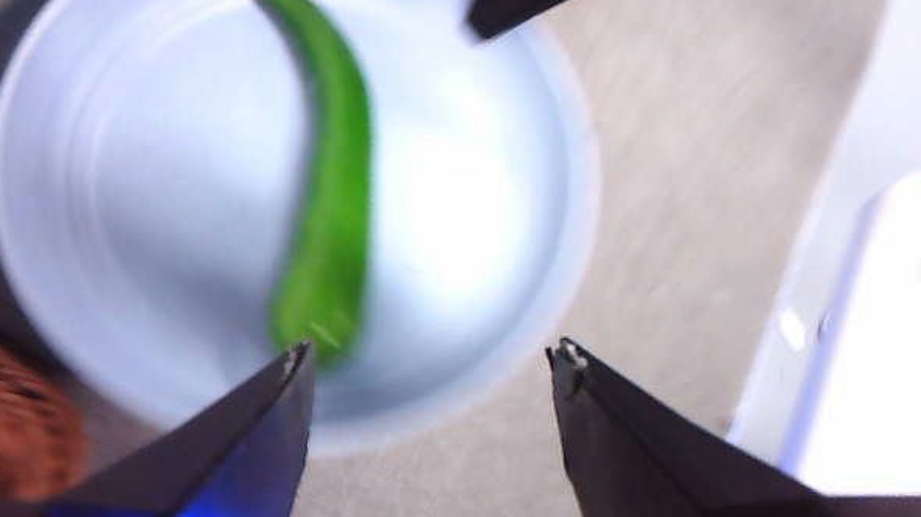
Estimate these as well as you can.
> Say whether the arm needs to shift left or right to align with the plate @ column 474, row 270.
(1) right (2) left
(1) right
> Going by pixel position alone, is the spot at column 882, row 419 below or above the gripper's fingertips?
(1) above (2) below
(2) below
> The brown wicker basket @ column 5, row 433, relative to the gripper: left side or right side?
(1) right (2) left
(2) left
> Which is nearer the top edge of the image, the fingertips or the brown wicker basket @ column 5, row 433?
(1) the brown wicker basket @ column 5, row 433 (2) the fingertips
(2) the fingertips
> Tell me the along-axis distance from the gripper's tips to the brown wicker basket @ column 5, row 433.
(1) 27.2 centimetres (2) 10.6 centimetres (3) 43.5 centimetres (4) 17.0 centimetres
(2) 10.6 centimetres
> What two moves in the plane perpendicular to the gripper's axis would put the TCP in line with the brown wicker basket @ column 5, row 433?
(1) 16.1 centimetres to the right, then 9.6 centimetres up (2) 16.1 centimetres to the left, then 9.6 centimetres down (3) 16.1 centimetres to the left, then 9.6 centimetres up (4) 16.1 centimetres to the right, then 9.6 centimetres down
(2) 16.1 centimetres to the left, then 9.6 centimetres down
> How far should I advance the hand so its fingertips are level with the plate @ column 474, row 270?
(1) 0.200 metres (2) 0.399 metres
(1) 0.200 metres
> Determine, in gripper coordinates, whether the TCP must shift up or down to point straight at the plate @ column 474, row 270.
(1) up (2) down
(2) down
